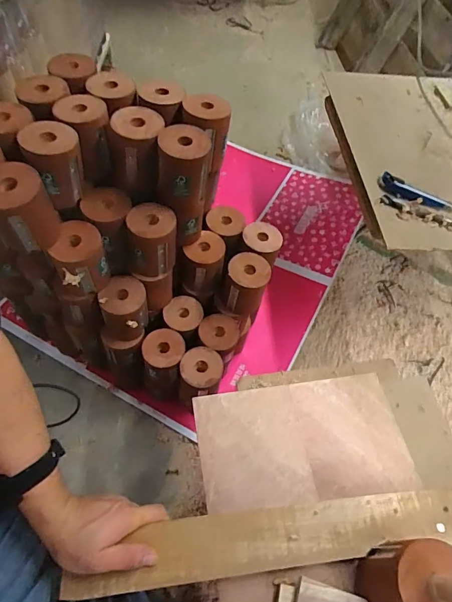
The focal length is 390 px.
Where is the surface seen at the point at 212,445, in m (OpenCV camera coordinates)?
(-0.017, 0.188, 0.507)

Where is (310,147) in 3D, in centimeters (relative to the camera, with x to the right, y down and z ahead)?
(28.7, -51.8, 131.6)

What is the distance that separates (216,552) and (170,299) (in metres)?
0.43

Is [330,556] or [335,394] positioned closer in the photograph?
[330,556]

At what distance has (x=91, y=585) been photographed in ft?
1.34

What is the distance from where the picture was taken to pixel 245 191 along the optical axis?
1236mm

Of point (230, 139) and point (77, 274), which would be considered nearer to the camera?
point (77, 274)

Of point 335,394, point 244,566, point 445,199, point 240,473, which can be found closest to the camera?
point 244,566

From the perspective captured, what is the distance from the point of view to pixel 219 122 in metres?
0.61

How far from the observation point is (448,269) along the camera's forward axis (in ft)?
3.56

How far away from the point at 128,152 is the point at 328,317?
0.63 metres

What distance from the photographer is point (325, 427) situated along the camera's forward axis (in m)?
0.54

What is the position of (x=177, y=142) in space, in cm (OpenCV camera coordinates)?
(-7.2, -23.5, 57.7)

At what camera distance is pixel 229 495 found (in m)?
0.48

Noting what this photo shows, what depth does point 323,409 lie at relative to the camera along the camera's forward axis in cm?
54.8

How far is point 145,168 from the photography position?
614 mm

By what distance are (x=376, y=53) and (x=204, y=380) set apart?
154.1 cm

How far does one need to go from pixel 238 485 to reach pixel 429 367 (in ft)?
2.25

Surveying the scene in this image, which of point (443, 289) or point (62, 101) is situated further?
point (443, 289)

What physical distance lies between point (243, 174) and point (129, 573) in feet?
3.69

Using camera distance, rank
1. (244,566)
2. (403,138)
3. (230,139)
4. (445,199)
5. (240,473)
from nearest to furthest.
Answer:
(244,566)
(240,473)
(445,199)
(403,138)
(230,139)

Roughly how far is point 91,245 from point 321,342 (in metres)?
0.60

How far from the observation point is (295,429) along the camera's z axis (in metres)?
0.53
